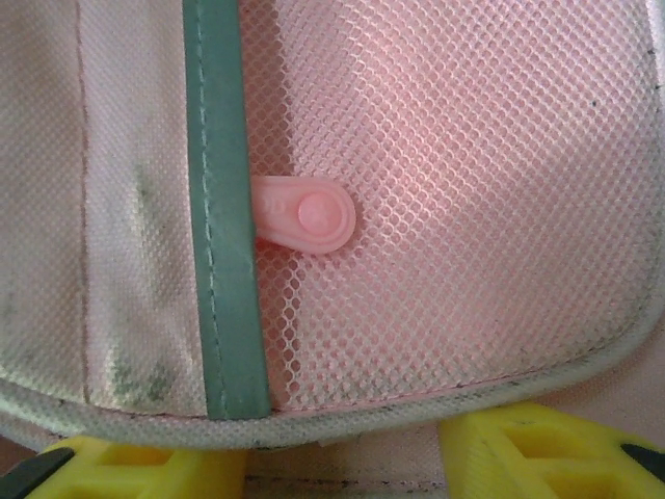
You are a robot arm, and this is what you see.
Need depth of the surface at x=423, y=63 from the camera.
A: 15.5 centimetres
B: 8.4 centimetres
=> B
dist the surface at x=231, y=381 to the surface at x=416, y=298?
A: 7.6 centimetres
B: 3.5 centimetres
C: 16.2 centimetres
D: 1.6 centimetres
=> B
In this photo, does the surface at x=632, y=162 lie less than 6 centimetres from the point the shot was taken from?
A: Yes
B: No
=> B
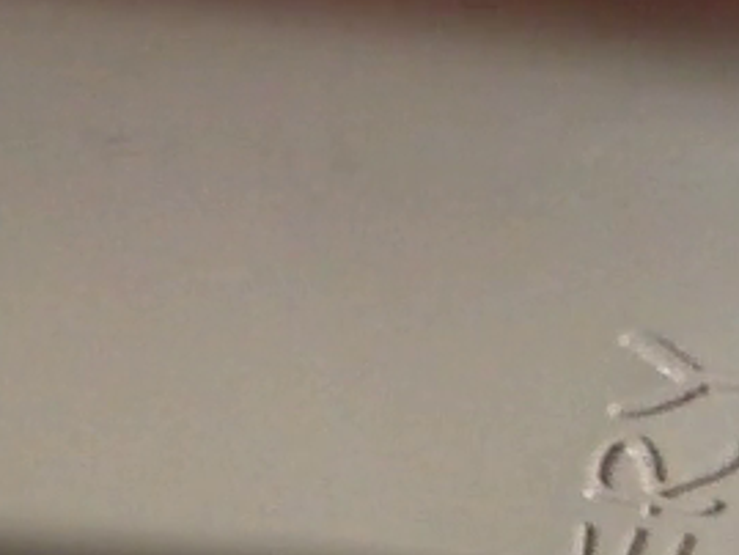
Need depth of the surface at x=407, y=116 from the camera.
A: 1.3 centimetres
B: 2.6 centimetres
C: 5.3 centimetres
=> C
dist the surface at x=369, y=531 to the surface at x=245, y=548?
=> 0.7 centimetres
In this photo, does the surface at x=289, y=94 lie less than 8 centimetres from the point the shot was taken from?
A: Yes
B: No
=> A
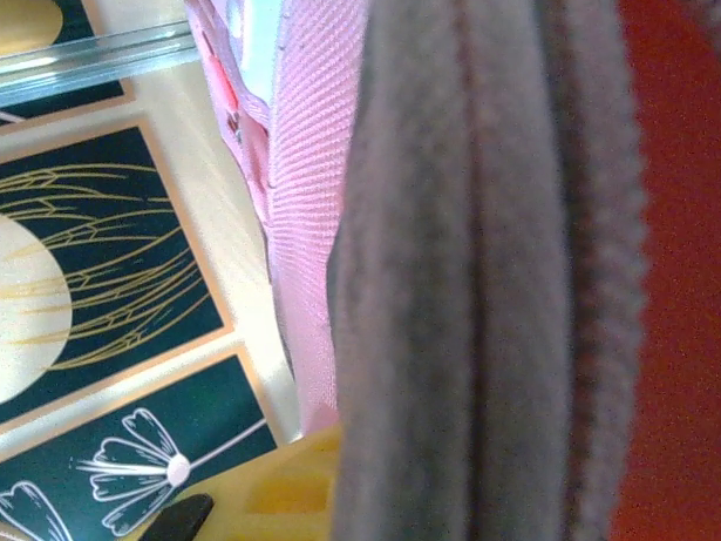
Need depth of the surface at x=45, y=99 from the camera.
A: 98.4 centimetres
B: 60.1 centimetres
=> B
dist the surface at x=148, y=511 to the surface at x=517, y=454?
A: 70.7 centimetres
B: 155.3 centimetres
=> A
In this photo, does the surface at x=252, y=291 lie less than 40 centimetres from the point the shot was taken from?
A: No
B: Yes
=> A
